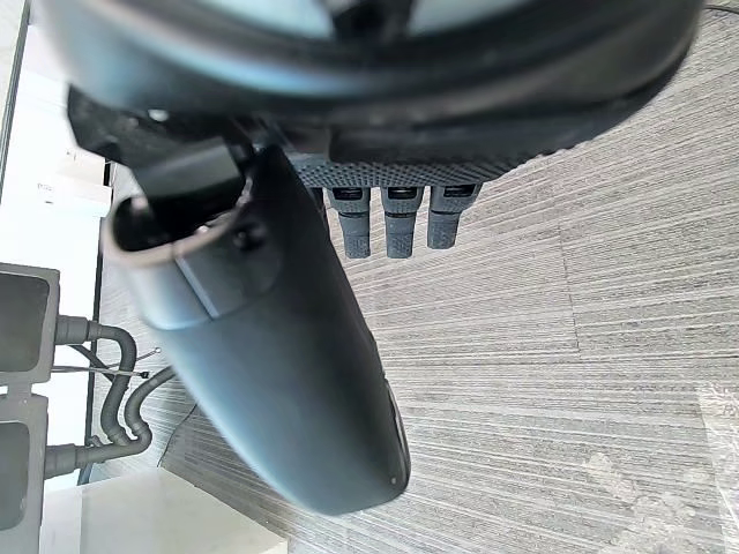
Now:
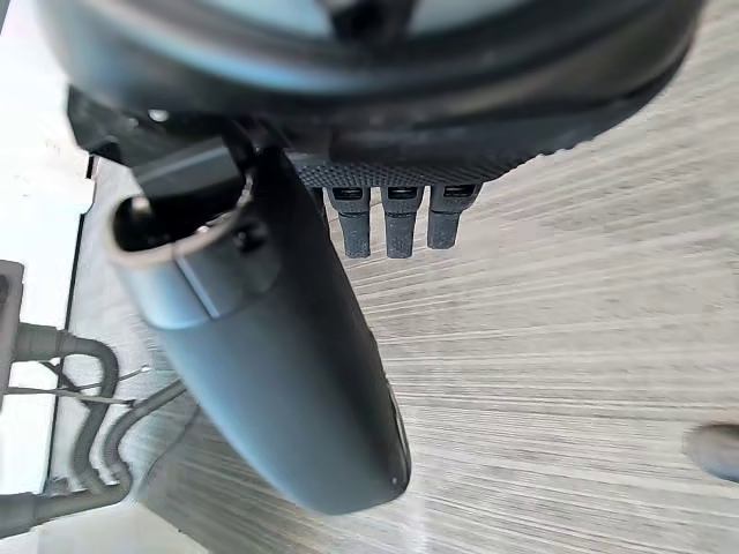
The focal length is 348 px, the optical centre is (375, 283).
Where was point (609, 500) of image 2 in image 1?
[491, 433]
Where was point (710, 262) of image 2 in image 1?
[554, 250]
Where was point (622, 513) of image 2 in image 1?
[500, 441]
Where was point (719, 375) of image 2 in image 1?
[559, 336]
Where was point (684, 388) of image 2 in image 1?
[537, 346]
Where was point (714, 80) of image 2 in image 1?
hidden
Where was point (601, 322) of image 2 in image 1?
[486, 299]
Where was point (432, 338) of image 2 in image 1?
[377, 316]
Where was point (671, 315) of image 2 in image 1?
[529, 292]
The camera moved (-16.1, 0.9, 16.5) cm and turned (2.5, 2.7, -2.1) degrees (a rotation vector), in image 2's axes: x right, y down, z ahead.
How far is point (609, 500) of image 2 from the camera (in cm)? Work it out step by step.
Match in image 1: (491, 433)
Lens distortion: small
Without the rotation = (491, 433) rotated by (-2.5, -2.7, 2.1) degrees = (469, 453)
Disparity in x = 469 − 609 = -140 px
Pixels from centre = 469 − 375 = 94 px
Depth = (focal length × move right − pixels from centre × move ahead) ÷ disparity = (348 × (-16.1) − 94 × 16.5) ÷ (-140) = (-5602.8 − 1551) ÷ (-140) = -7153.8 ÷ (-140) = 51.1 cm
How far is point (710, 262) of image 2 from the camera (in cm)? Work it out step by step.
Match in image 1: (554, 250)
Lens distortion: small
Without the rotation = (554, 250) rotated by (-2.5, -2.7, 2.1) degrees = (534, 272)
Disparity in x = 534 − 710 = -176 px
Pixels from centre = 534 − 375 = 159 px
Depth = (focal length × move right − pixels from centre × move ahead) ÷ disparity = (348 × (-16.1) − 159 × 16.5) ÷ (-176) = (-5602.8 − 2623.5) ÷ (-176) = -8226.3 ÷ (-176) = 46.7 cm
